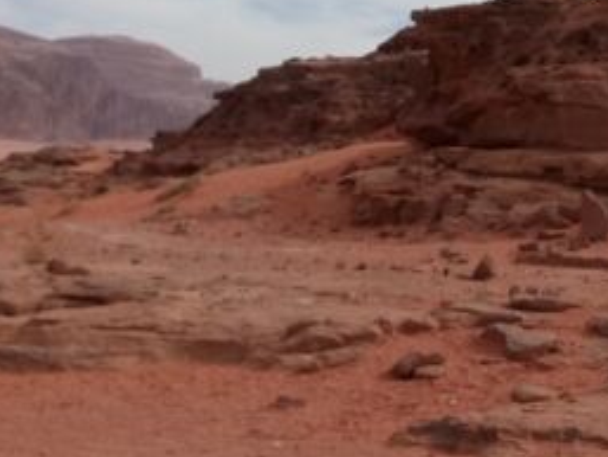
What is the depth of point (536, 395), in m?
11.180
